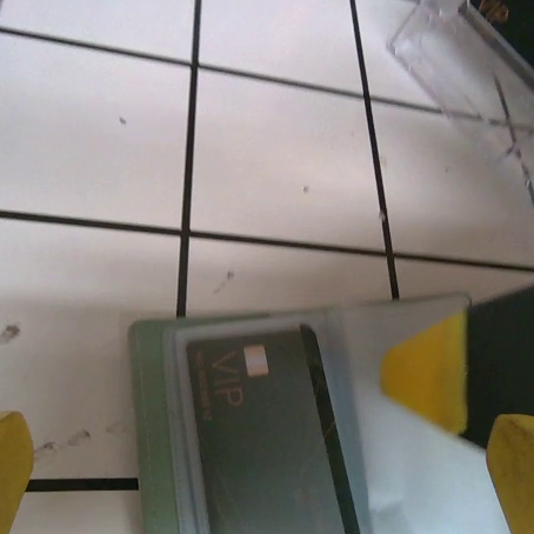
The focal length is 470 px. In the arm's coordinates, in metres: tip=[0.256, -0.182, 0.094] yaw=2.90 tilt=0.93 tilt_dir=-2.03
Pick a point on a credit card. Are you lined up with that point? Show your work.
Credit card: at (272, 459)
Spot straight below the gripper: (193, 457)
Error right in the image: about 0.029 m
Error up in the image: about 0.000 m
Image right, in the arm's axes = (cos(yaw), sin(yaw)) = (cos(2.90), sin(2.90)) = (-0.971, 0.239)
Image up, in the arm's axes = (-sin(yaw), cos(yaw)) = (-0.239, -0.971)
Move = error right * image right + error up * image up = 0.029 * (-0.971, 0.239) + 0.000 * (-0.239, -0.971) = (-0.028, 0.007) m
New position = tip + move = (0.256, -0.182) + (-0.028, 0.007) = (0.228, -0.175) m
Length of the move = sqrt((-0.028)^2 + 0.007^2) = 0.029 m
Lined up (within 0.02 m)? 0.029 >= 0.02, so no
